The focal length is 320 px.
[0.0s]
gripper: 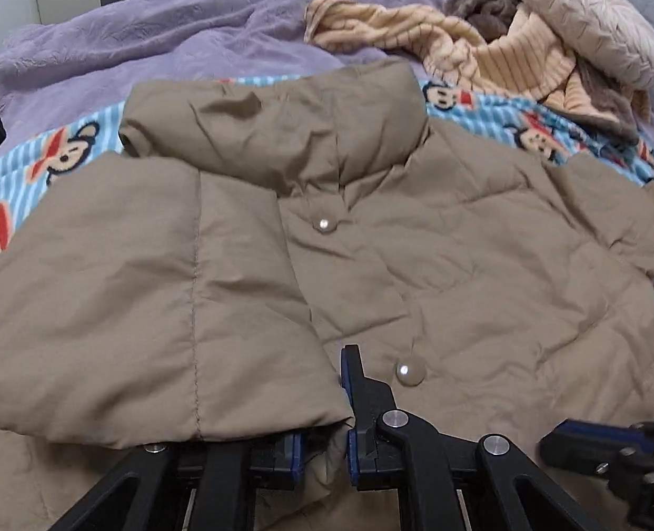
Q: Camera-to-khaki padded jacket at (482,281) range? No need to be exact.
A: 7 in
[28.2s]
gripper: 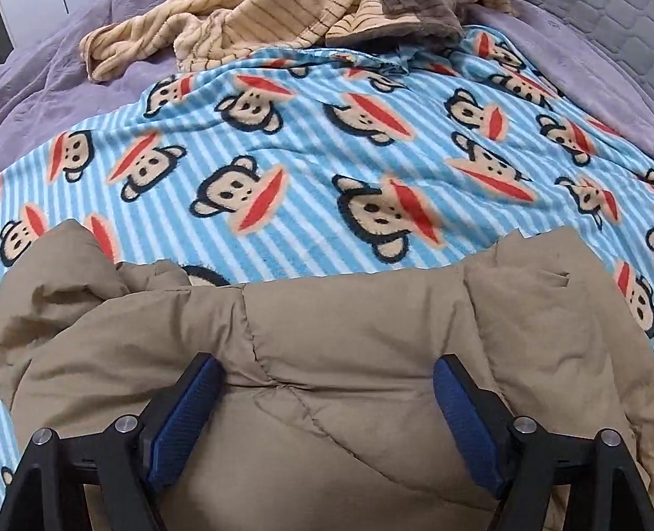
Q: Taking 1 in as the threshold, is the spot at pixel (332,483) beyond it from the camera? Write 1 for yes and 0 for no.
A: 1
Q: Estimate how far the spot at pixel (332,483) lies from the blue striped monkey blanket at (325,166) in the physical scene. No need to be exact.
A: 9 in
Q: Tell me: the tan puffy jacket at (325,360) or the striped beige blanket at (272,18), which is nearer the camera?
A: the tan puffy jacket
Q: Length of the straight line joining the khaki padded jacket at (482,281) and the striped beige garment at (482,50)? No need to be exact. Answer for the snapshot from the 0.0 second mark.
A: 16 in
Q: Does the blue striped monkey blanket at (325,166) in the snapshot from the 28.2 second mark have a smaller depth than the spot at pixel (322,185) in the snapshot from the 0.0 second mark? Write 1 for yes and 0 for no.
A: 0
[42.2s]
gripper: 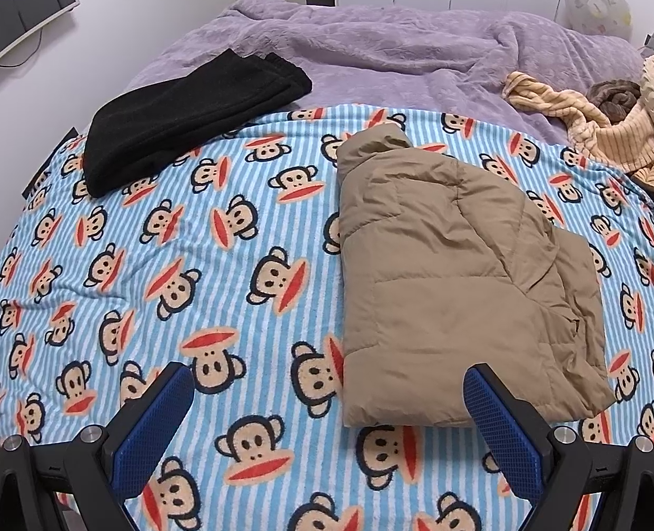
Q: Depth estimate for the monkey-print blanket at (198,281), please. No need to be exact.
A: 15 in
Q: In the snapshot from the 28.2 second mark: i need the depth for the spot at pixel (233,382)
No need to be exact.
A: 4 in
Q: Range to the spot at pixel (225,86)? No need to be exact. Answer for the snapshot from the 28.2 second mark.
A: 11 in
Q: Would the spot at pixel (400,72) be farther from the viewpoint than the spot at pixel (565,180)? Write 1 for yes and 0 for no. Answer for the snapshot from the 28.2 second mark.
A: 1
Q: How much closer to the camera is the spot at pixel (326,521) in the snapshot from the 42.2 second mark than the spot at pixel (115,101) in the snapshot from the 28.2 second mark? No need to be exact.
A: 4 in
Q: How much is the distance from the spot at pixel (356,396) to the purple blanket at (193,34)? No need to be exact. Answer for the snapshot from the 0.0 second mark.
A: 22 in
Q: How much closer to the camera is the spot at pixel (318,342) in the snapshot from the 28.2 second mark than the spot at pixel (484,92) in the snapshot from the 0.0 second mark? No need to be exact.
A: 9 in
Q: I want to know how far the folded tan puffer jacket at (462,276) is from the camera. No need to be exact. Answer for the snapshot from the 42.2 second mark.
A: 11 in
